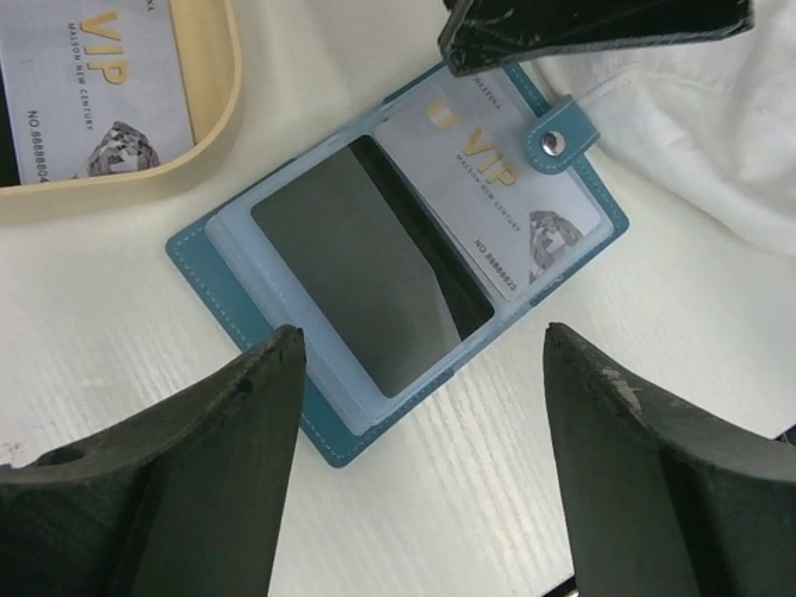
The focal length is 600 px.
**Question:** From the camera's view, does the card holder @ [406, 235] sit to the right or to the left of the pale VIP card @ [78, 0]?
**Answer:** right

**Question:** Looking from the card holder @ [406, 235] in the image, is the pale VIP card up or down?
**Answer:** up

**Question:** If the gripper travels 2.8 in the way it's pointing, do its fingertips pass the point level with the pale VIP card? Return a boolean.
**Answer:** False

